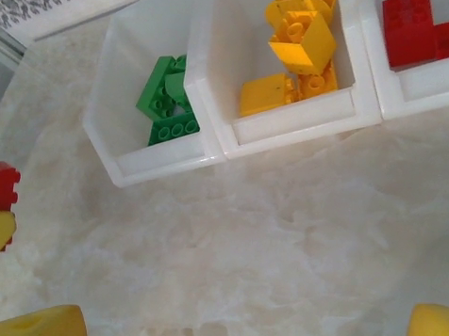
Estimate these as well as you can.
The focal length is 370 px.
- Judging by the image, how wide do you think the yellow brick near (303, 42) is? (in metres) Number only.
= 0.047
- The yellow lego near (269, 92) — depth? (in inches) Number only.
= 11.7
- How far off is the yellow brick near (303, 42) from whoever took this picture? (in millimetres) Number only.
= 270
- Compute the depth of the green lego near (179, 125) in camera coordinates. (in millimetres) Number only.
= 347
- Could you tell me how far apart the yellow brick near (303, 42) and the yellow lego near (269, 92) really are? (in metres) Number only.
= 0.046
